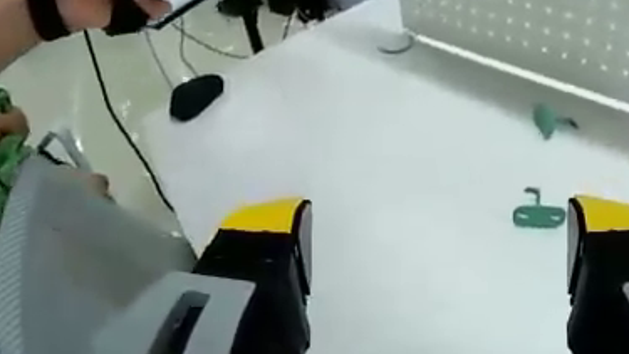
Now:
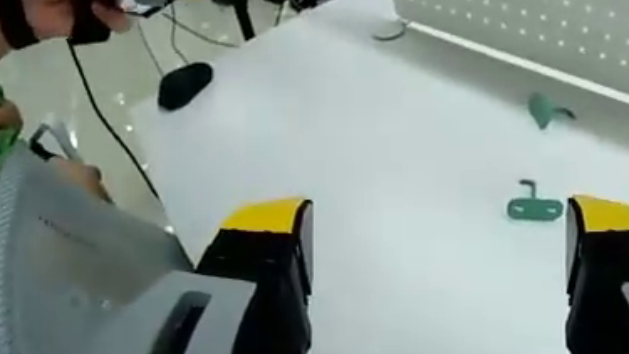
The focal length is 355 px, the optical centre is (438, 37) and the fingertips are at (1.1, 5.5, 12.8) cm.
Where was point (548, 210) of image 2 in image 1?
[552, 217]
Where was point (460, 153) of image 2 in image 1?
[466, 163]
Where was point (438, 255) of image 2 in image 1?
[443, 262]
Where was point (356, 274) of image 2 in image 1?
[358, 278]
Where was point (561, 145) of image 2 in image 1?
[564, 154]
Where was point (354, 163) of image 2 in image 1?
[361, 172]
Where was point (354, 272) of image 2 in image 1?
[357, 277]
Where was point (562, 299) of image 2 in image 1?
[564, 301]
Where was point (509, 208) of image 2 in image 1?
[513, 216]
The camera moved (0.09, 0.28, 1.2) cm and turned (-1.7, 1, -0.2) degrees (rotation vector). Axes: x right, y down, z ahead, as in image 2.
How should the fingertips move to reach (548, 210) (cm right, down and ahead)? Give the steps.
Same point in image 1: (552, 217)
Lens distortion: too large to triangulate
Depth: about 24.6 cm
Right of the camera: about 8.7 cm
Down from the camera: about 13.6 cm
From the fingertips = (right, down, depth) - fingertips = (8.7, 13.6, 24.6) - (1.1, 5.5, 12.8) = (7.6, 8.1, 11.8) cm
If I closed now, would that point be between the fingertips? no
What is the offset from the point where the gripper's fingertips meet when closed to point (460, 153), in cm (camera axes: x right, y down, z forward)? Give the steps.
Same point in image 1: (466, 163)
Lens distortion: small
Corrected for the turn = (466, 163) rotated by (1.7, -1, 0.2) degrees = (459, 151)
Disparity in y = 151 - 153 = -2 px, too small to triangulate
Depth: about 32.3 cm
Right of the camera: about 2.0 cm
Down from the camera: about 11.0 cm
From the fingertips = (right, down, depth) - fingertips = (2.0, 11.0, 32.3) - (1.1, 5.5, 12.8) = (0.9, 5.5, 19.5) cm
If I closed now, would that point be between the fingertips? no
